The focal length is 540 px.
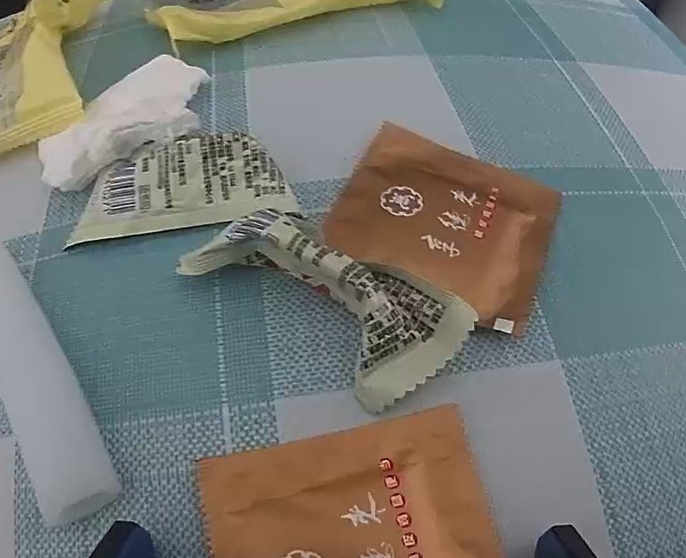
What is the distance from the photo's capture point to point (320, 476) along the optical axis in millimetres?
109

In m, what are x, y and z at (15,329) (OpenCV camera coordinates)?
(-0.088, 0.010, 0.125)

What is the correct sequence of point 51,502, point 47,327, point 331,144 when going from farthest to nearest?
1. point 331,144
2. point 47,327
3. point 51,502

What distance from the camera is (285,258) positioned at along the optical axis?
5.13 inches

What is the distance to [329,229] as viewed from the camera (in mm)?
151

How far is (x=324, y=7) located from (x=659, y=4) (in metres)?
0.419

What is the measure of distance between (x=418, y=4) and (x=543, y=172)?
0.123 metres

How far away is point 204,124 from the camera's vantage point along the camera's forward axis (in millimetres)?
184

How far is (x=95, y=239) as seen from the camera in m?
0.153

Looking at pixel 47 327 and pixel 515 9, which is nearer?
pixel 47 327

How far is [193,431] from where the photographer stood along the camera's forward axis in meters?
0.120

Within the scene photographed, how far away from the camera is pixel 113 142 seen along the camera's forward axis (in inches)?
5.86

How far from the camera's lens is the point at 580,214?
161mm

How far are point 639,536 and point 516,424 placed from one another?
0.141 feet

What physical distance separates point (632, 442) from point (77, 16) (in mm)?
285

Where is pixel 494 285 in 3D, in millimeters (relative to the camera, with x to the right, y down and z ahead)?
(40, 1, 140)

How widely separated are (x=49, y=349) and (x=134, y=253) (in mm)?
40

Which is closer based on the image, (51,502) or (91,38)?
(51,502)

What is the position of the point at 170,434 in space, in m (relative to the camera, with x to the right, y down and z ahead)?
(-0.041, 0.036, 0.119)

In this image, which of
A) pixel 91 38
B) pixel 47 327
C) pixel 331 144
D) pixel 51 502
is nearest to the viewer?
pixel 51 502

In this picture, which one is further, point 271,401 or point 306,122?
point 306,122

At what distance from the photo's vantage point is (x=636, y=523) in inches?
4.17

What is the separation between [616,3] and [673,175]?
160 millimetres
